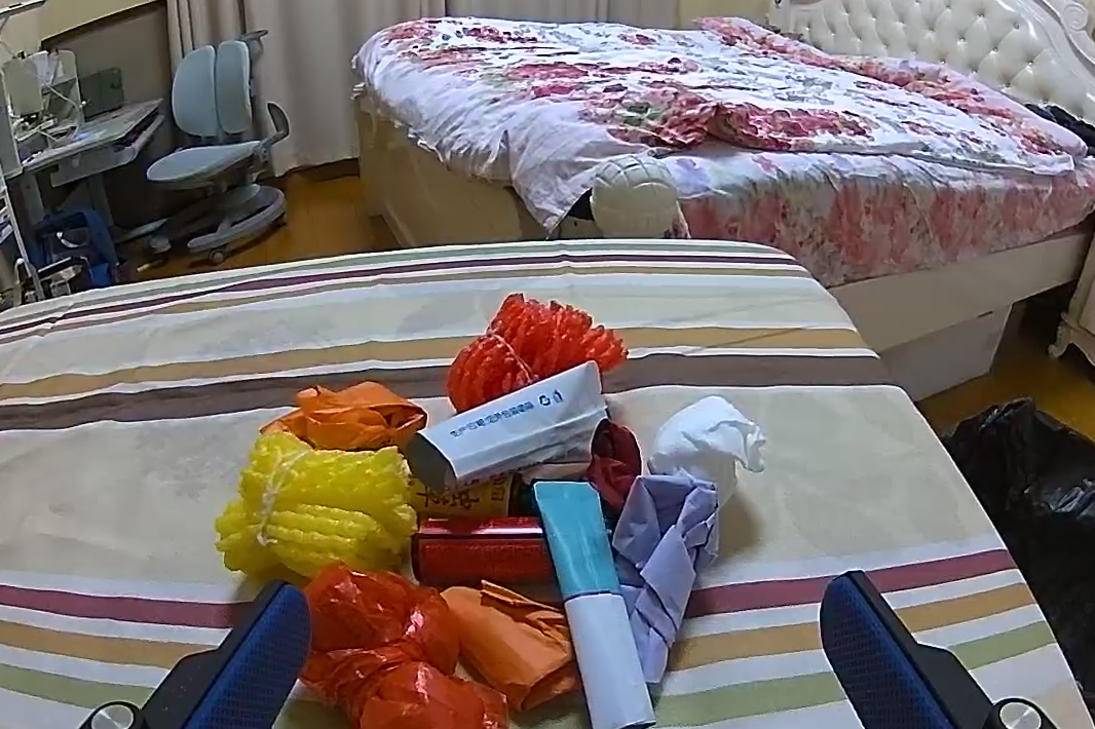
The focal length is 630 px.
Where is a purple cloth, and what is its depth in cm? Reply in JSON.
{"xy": [665, 538], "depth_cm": 20.0}
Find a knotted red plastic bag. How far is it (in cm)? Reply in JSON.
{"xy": [385, 650], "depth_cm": 16.7}
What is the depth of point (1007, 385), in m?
1.392
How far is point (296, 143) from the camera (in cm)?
249.3
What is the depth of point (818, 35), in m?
2.305
